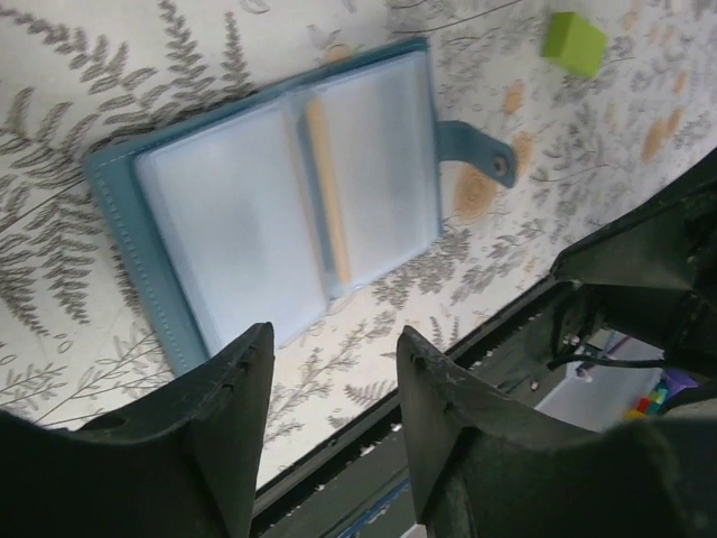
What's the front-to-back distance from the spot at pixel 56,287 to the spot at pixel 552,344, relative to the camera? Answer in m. 0.290m
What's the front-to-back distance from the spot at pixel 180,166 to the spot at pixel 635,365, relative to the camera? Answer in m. 0.317m
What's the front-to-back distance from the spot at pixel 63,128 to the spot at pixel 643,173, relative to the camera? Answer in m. 0.321m
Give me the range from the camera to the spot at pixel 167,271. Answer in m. 0.161m
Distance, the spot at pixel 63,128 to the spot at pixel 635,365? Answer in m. 0.500m
